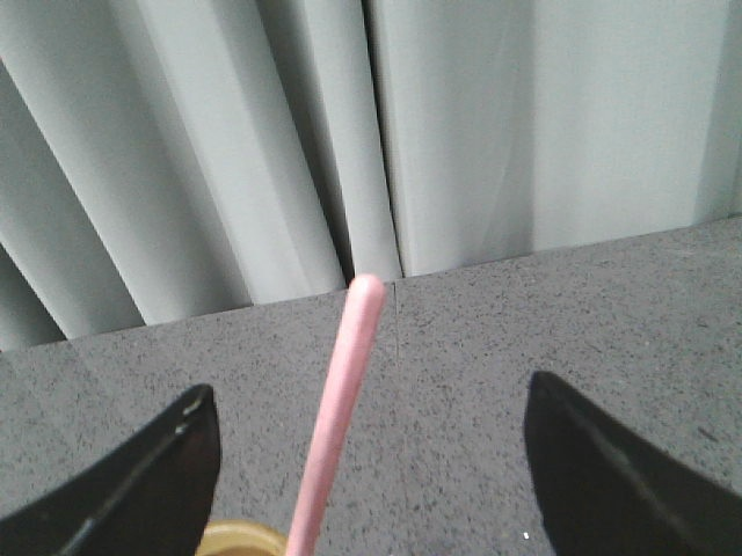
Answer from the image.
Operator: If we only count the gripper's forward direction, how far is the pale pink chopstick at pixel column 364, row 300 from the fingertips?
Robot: Roughly 2.6 cm ahead of the tips.
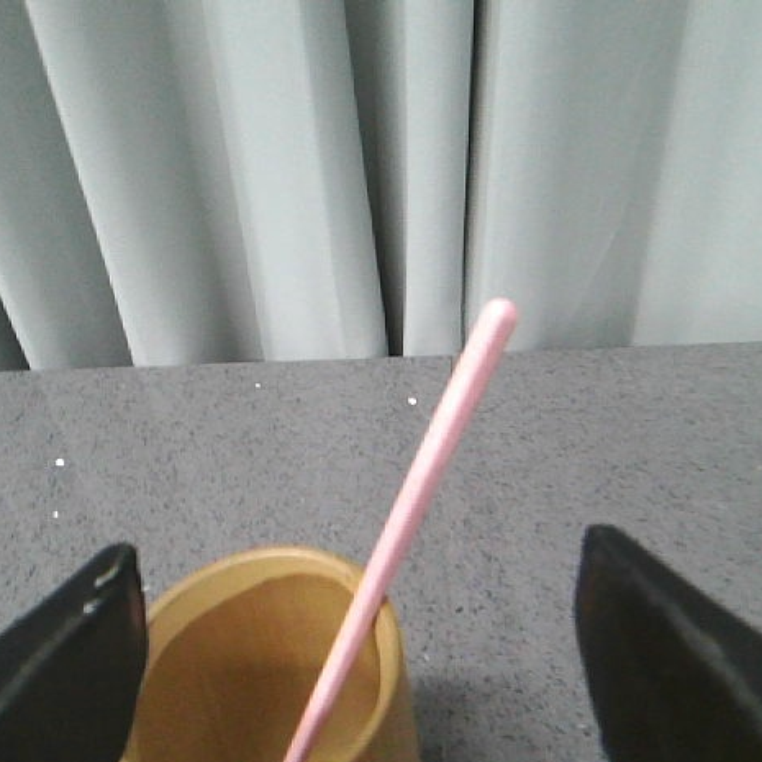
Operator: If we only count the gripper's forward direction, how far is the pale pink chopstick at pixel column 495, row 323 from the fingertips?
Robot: Roughly 9.2 cm ahead of the tips.
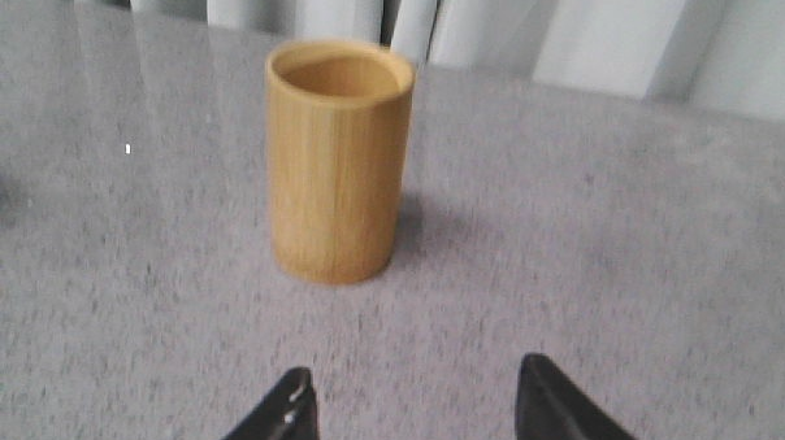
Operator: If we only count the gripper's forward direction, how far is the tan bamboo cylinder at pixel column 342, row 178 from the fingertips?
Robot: Roughly 23.4 cm ahead of the tips.
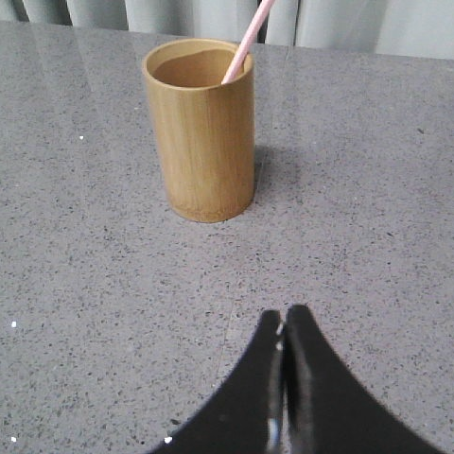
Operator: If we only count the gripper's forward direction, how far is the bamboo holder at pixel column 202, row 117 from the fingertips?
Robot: Roughly 23.2 cm ahead of the tips.
